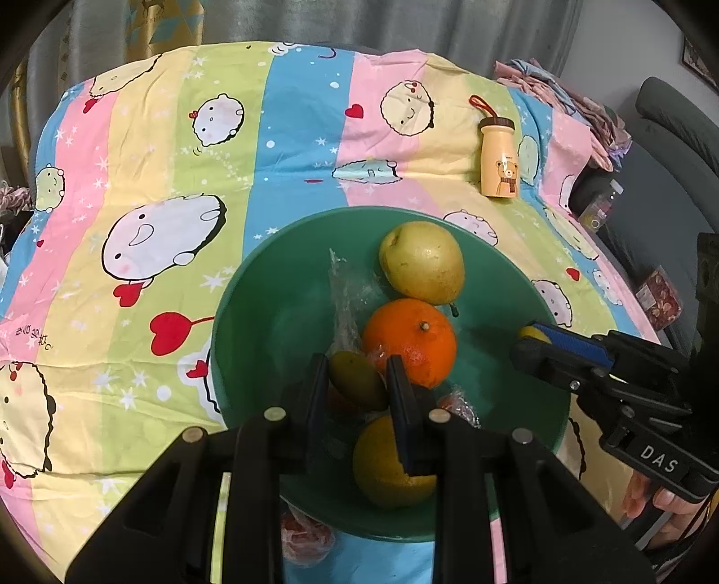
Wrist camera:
Between the yellow bear-print bottle at pixel (498, 162) and the yellow citrus at pixel (387, 467), the lens is nearest to the yellow citrus.
The estimated depth of the small olive-green fruit at pixel (357, 382) from the camera is 11.0 centimetres.
Measured point to point, the yellow citrus at pixel (387, 467) and the green bowl at pixel (234, 292) are 11.4 centimetres apart.
Comparing how far the yellow pear at pixel (423, 263) and pixel (344, 110) are from the camera, the farther is pixel (344, 110).
The depth of the green bowl at pixel (234, 292) is 12.8 centimetres.
